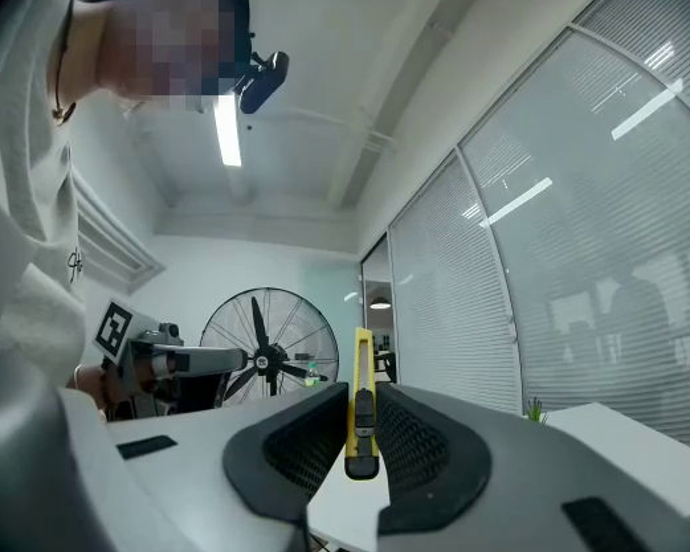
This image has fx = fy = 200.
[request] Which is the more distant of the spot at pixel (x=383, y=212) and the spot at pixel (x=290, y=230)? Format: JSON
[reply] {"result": "spot at pixel (x=290, y=230)"}
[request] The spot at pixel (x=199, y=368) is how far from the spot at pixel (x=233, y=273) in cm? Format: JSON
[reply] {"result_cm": 266}
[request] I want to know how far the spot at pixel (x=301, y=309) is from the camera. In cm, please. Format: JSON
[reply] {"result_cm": 109}
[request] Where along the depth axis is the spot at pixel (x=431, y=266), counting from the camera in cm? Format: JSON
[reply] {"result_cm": 142}
